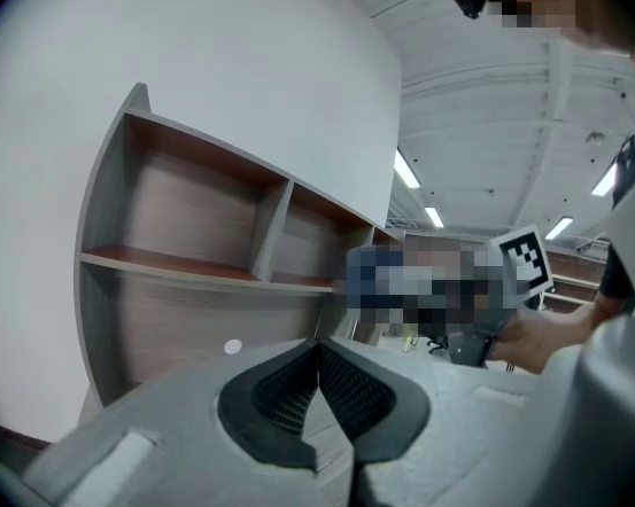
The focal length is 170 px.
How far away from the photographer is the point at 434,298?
0.150m

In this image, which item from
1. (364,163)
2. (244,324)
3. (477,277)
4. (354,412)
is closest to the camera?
(354,412)

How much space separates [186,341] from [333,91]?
36.80 inches

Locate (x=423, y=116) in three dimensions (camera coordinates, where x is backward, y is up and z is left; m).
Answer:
(-1.509, 1.608, -1.224)

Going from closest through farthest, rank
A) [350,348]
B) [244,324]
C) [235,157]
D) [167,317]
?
1. [350,348]
2. [235,157]
3. [167,317]
4. [244,324]

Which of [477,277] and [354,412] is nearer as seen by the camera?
[354,412]

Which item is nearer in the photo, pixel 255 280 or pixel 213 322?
pixel 255 280

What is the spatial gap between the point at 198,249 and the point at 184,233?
0.046 meters

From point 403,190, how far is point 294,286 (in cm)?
378.3

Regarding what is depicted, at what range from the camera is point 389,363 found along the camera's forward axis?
0.239ft

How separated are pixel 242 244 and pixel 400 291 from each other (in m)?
0.367

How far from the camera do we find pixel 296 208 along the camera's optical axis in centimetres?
50.0

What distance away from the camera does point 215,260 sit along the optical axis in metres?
0.370

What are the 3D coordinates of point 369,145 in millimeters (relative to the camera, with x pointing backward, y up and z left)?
(-691, 493, -232)

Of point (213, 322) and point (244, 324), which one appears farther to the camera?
point (244, 324)

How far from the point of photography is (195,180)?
0.316m

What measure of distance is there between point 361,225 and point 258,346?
50.5cm

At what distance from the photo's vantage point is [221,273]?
29.1 cm

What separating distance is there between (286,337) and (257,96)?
73.1 cm

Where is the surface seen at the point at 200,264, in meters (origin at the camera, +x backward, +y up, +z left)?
(-0.311, -0.022, 0.235)

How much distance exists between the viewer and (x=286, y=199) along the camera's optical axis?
324 mm

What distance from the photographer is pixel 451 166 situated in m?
2.140

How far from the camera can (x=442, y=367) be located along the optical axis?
6.2 centimetres
